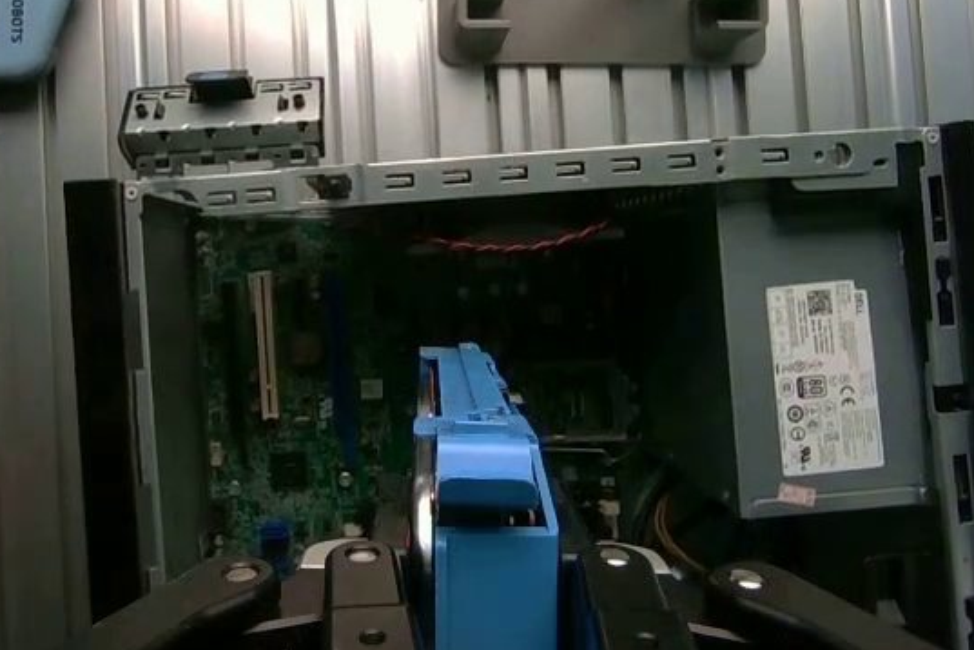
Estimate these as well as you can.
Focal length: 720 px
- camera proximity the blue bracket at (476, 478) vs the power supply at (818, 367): The blue bracket.
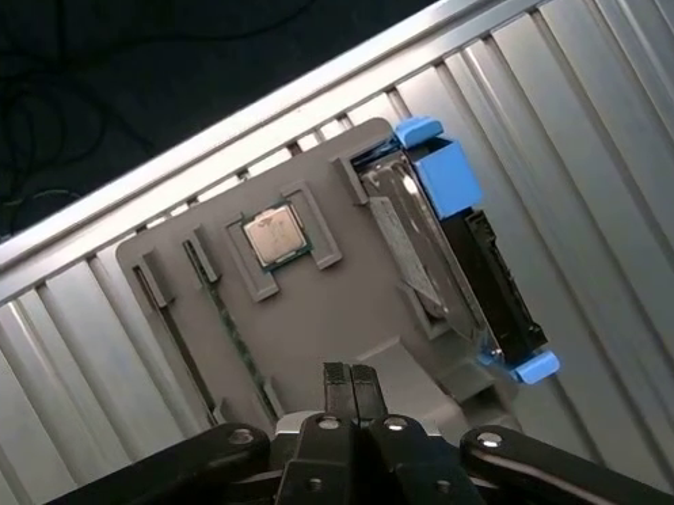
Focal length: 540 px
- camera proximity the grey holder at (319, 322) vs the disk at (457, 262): The disk.
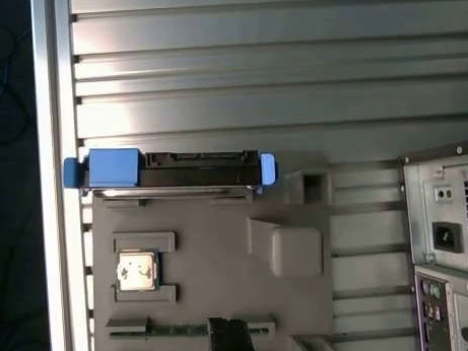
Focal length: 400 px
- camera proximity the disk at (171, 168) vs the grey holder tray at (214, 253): The disk.
